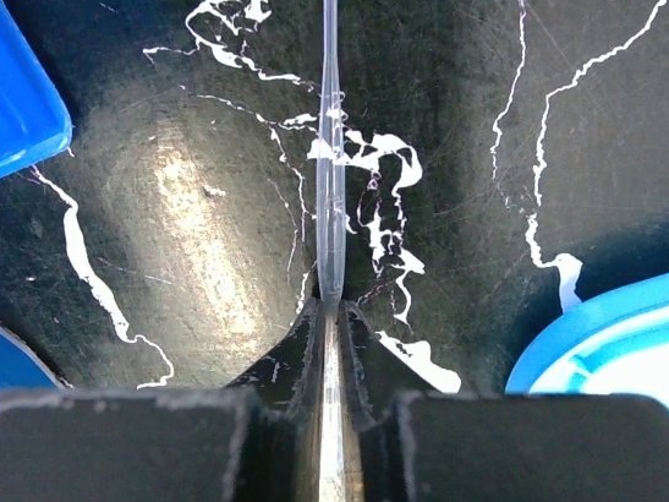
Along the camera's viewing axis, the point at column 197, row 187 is 13.5cm out.
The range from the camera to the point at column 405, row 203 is 13.5cm.
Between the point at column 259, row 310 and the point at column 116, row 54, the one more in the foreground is the point at column 116, row 54.
